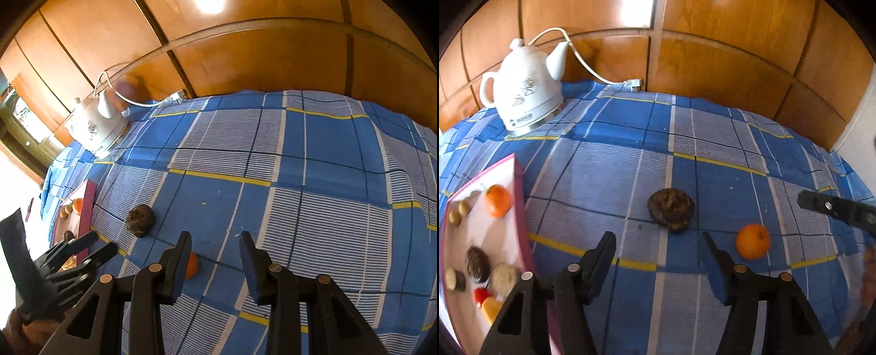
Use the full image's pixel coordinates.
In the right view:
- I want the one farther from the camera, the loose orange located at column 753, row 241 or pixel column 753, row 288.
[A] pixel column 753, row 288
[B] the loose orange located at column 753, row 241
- B
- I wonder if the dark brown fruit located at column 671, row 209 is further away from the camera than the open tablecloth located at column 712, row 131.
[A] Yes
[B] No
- B
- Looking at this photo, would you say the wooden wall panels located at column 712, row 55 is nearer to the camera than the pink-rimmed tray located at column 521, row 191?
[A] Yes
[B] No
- B
